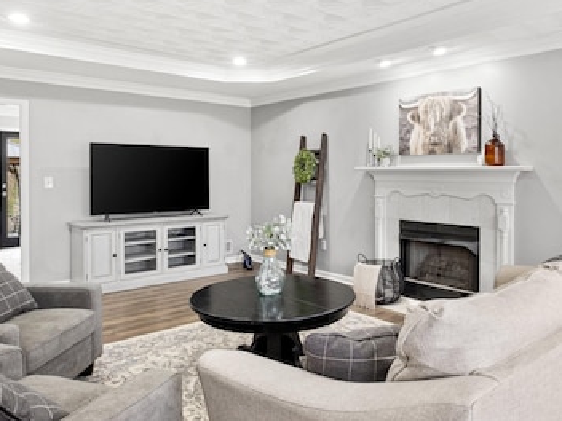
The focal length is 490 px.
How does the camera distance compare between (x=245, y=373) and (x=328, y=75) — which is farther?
(x=328, y=75)

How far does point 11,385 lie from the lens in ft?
5.05

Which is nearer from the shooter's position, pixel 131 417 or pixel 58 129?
pixel 131 417

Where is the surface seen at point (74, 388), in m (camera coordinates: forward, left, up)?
(2.03, 0.78, -0.68)

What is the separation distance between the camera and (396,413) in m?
1.08

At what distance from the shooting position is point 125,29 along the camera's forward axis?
4.20 metres

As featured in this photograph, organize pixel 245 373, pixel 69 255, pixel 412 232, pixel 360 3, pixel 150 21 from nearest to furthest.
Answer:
pixel 245 373 < pixel 360 3 < pixel 150 21 < pixel 412 232 < pixel 69 255

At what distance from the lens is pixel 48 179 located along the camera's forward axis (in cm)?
557

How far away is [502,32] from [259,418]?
3398mm

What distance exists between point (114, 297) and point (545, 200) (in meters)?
4.28

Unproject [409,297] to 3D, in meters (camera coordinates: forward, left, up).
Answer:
(4.85, -1.31, -0.88)

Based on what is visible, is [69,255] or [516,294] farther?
[69,255]

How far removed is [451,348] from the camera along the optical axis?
1161 mm

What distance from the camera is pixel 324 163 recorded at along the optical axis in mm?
5802

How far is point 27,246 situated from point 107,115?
1.64 m

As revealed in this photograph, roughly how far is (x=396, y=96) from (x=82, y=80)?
11.3 ft

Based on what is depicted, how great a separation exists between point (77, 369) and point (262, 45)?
10.0 ft

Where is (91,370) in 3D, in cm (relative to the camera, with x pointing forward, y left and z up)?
(329, 116, -100)

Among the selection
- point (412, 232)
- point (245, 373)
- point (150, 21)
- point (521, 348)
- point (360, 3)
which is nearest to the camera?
point (521, 348)

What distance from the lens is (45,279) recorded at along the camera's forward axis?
5.61 metres

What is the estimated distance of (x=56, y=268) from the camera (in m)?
5.67

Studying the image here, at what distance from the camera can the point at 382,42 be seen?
4.16 metres

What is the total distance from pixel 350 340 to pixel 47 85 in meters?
5.07
